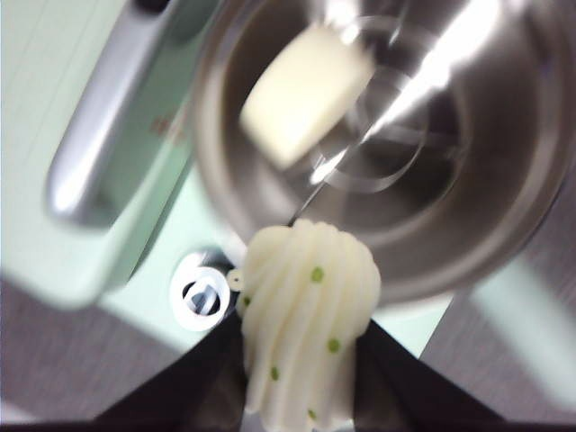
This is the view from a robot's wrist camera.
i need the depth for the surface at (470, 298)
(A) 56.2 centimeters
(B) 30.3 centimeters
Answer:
B
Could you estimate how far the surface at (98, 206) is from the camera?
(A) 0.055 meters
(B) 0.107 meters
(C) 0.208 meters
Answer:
C
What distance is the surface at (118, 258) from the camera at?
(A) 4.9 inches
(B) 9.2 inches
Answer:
B
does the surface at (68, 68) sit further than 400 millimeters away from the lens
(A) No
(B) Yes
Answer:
A
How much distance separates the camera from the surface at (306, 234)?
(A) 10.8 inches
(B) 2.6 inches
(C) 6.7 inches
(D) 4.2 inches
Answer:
D
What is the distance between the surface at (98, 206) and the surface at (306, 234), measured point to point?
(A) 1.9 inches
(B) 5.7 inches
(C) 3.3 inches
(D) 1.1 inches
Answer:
B
